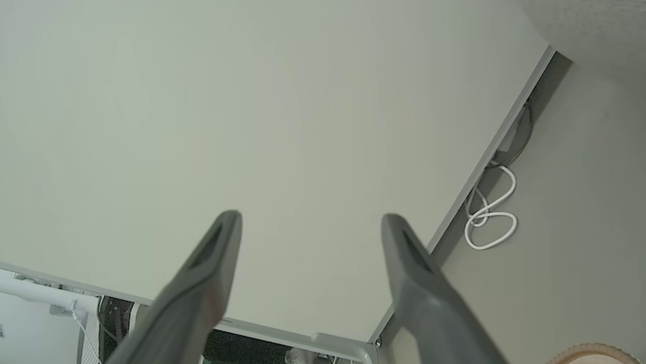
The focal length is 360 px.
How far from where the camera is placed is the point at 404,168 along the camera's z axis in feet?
2.61

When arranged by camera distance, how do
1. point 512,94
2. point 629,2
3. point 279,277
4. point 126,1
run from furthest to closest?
point 279,277, point 512,94, point 126,1, point 629,2

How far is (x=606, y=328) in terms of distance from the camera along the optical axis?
19.75 inches

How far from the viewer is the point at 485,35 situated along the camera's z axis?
2.238ft

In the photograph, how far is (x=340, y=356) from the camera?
1030mm

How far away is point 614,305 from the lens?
1.645 feet

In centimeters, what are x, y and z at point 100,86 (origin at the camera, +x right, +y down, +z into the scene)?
(-43.1, -18.5, 68.0)

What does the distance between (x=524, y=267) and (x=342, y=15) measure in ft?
1.92

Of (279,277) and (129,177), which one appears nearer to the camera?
(129,177)

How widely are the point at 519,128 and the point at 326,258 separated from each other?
1.768 feet

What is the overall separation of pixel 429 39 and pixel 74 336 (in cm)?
142.4

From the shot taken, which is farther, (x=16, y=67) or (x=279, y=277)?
(x=279, y=277)

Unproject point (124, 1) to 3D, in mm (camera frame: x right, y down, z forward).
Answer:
(-346, -315, 619)

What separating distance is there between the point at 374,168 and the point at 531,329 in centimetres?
42.9

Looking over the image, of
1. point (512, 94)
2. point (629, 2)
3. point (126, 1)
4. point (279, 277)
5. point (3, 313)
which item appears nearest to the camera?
point (629, 2)

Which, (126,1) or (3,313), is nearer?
(126,1)

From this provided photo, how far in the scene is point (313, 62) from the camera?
0.69 m

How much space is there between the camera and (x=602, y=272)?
535 mm

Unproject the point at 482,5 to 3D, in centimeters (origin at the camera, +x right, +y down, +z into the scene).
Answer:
(28.6, -31.8, 65.9)

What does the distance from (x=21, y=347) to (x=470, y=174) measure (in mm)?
1577

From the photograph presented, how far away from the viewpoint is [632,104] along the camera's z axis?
1.894 ft

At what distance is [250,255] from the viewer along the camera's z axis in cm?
87.9

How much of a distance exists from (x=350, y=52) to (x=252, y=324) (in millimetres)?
768
